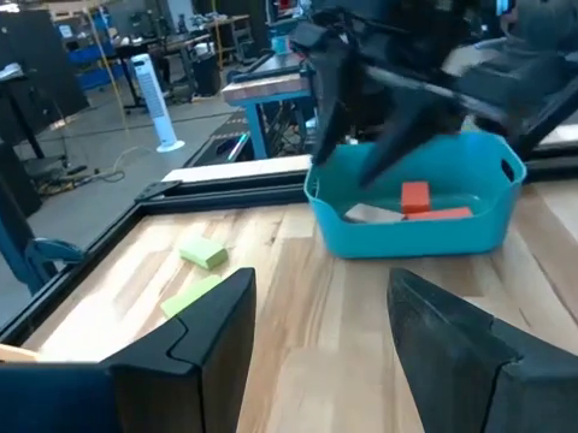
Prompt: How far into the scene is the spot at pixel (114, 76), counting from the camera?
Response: 497.4 cm

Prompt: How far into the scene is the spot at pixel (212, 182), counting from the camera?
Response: 62.8 cm

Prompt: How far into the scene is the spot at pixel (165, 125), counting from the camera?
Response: 371.2 cm

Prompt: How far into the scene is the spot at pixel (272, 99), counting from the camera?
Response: 150.1 cm

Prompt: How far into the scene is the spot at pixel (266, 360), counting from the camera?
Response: 31.5 cm

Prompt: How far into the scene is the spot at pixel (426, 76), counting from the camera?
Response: 24.9 cm

